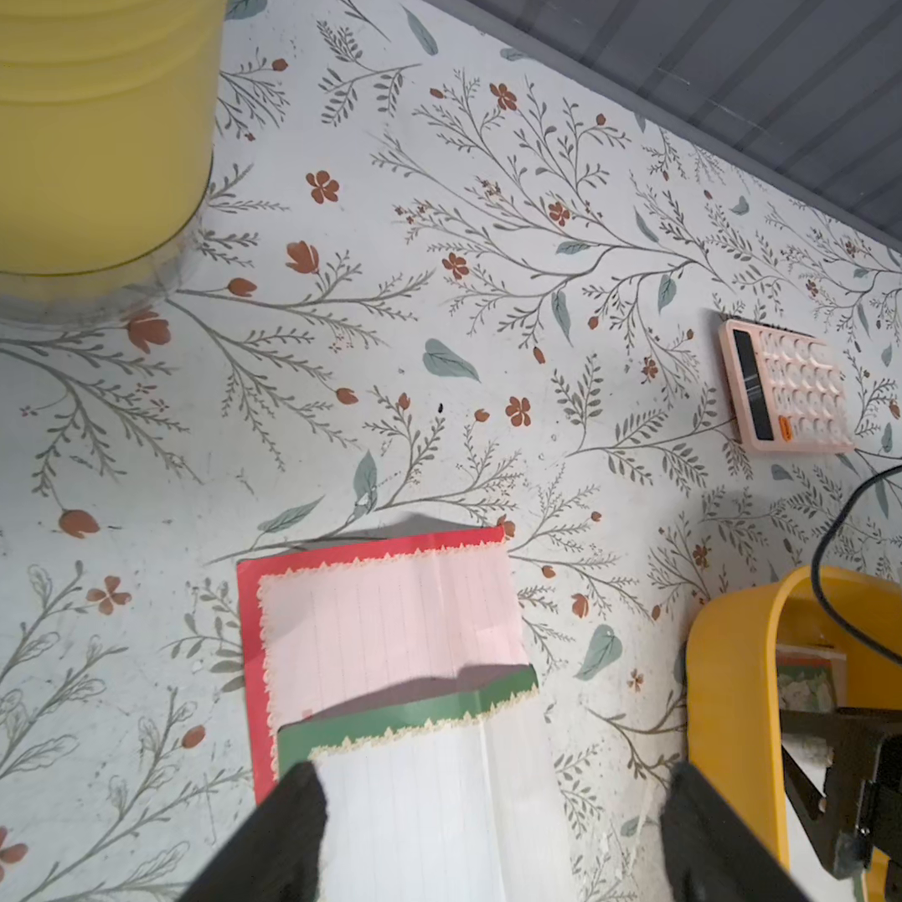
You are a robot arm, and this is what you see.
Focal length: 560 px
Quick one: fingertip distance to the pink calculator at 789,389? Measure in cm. 37.8 centimeters
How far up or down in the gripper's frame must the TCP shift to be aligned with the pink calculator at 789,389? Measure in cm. down: 4.2 centimeters
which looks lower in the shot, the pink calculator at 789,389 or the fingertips the fingertips
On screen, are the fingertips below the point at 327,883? no
